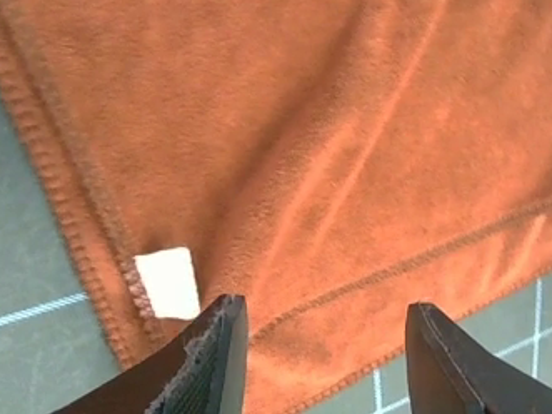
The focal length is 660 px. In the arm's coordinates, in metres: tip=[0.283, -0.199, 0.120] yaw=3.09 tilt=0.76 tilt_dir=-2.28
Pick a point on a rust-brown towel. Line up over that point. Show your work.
Rust-brown towel: pixel (336, 62)
Spot straight below the gripper: (179, 209)
Gap right in the image ≈ 0.062 m
Gap up in the image ≈ 0.050 m
Image right, in the arm's axes = (cos(yaw), sin(yaw)) = (cos(3.09), sin(3.09)) = (-0.999, 0.052)
Image up, in the arm's axes = (-sin(yaw), cos(yaw)) = (-0.052, -0.999)
Move = gap right × image right + gap up × image up = 0.062 × (-0.999, 0.052) + 0.050 × (-0.052, -0.999) = (-0.065, -0.047) m
Target = tip + move = (0.283, -0.199) + (-0.065, -0.047) = (0.218, -0.246) m
Length of the move = √((-0.065)² + (-0.047)²) = 0.080 m
Lined up before moving (within 0.02 m)? 0.080 ≥ 0.02, so no
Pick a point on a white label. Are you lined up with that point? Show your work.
White label: pixel (165, 271)
Spot straight below the gripper: (179, 209)
Gap right in the image ≈ -0.009 m
Gap up in the image ≈ -0.018 m
Image right, in the arm's axes = (cos(yaw), sin(yaw)) = (cos(3.09), sin(3.09)) = (-0.999, 0.052)
Image up, in the arm's axes = (-sin(yaw), cos(yaw)) = (-0.052, -0.999)
Move = gap right × image right + gap up × image up = -0.009 × (-0.999, 0.052) + (-0.018) × (-0.052, -0.999) = (0.010, 0.018) m
Target = tip + move = (0.283, -0.199) + (0.010, 0.018) = (0.293, -0.181) m
Length of the move = √(0.010² + 0.018²) = 0.021 m
Lined up (within 0.02 m)? 0.021 ≥ 0.02, so no
